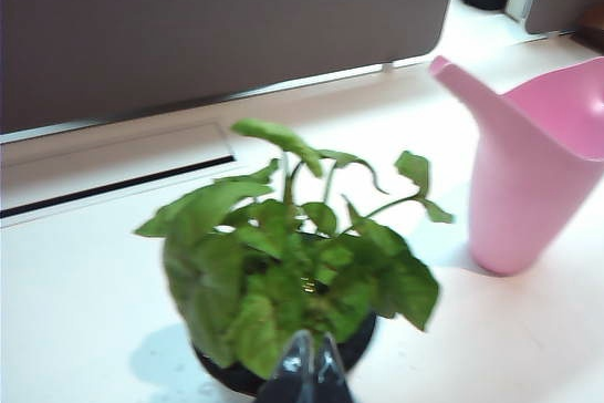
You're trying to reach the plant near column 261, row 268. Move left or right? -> left
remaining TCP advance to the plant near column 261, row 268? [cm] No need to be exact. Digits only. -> 15
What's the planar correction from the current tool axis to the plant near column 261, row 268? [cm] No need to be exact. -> 5 to the left; 11 down
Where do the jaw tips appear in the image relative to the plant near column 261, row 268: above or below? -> below
